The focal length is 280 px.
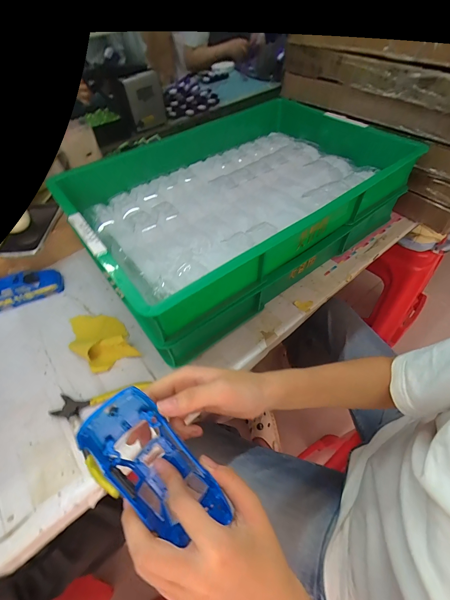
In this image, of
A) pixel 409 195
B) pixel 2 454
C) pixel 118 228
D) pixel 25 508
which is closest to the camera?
pixel 25 508

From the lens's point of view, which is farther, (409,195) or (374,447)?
(409,195)

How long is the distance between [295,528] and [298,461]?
0.108m

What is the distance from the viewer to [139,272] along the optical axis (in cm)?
41.4

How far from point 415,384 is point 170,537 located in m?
0.279

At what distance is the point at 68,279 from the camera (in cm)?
51.7

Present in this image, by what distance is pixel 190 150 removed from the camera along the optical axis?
564 millimetres

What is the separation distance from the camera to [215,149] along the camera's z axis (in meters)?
0.579

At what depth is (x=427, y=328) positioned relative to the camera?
1.315m

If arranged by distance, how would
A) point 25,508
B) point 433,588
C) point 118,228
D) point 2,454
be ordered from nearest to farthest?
point 433,588 < point 25,508 < point 2,454 < point 118,228

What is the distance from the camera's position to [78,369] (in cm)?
41.5

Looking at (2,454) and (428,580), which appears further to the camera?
(2,454)

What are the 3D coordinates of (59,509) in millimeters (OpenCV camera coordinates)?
(-189, 240, 320)

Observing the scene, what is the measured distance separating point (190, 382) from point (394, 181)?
0.517m

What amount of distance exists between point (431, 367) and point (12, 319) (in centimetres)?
60.7

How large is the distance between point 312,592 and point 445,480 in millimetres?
332

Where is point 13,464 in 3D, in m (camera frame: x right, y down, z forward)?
(-0.261, 0.204, 0.346)

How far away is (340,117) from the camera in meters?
0.549

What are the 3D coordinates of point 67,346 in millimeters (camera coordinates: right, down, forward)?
(-246, 72, 438)

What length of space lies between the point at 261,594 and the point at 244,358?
0.849 feet

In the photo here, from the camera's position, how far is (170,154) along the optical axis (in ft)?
1.845

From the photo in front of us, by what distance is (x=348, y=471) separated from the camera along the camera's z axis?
1.560ft
